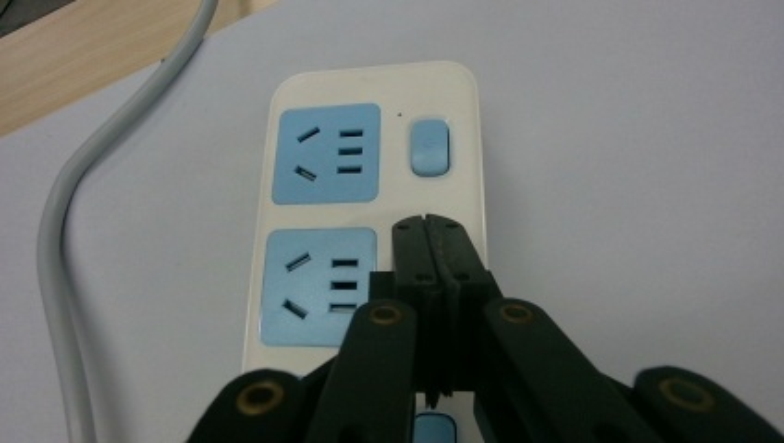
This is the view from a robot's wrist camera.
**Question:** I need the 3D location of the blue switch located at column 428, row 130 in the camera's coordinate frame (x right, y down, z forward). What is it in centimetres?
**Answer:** (1.2, -2.8, 12.3)

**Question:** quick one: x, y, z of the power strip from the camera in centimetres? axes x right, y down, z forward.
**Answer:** (-0.5, -2.1, 12.5)

